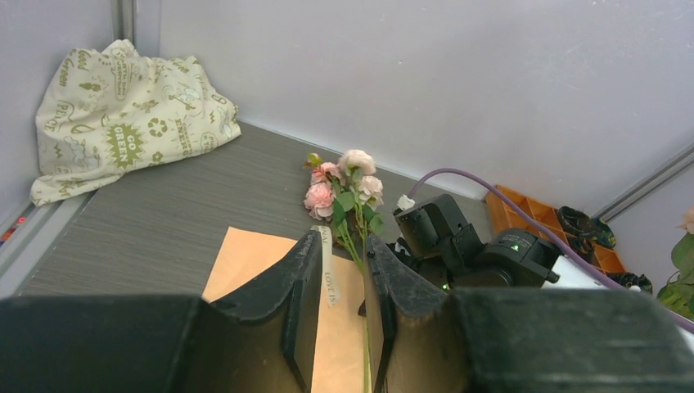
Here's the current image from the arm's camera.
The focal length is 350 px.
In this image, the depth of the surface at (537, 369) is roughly 30 millimetres.
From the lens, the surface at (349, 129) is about 778 millimetres away.
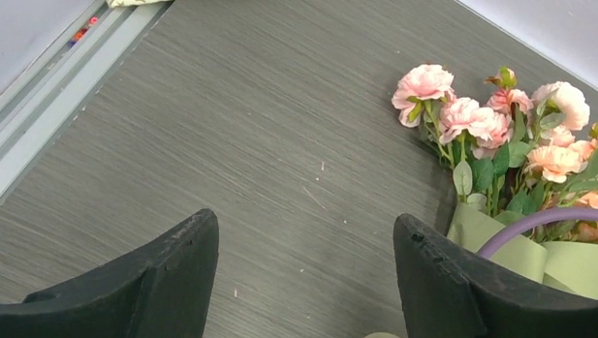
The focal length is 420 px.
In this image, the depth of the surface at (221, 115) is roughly 459 millimetres.
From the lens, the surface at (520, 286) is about 77 millimetres away.
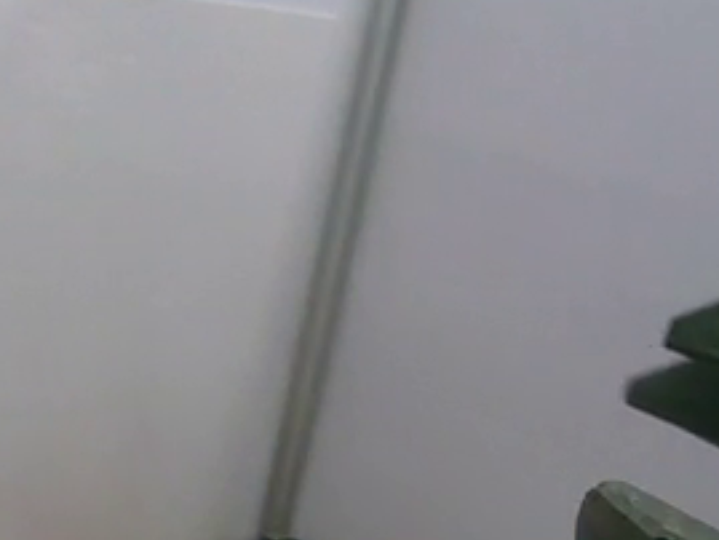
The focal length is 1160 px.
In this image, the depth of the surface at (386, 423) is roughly 1079 millimetres.
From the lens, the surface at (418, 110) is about 1041 millimetres away.
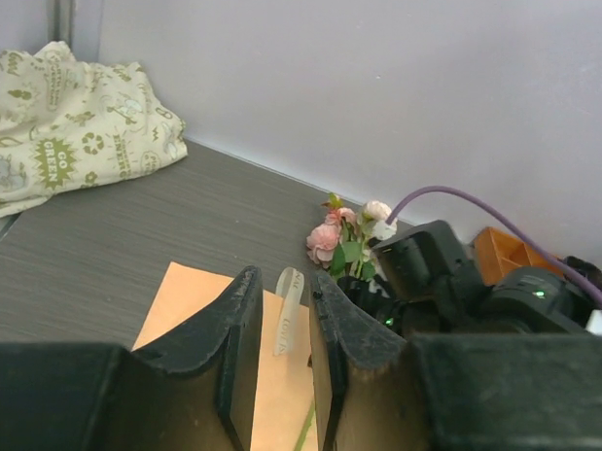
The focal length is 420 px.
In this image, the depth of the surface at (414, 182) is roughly 819 millimetres.
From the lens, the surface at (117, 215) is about 581 millimetres away.
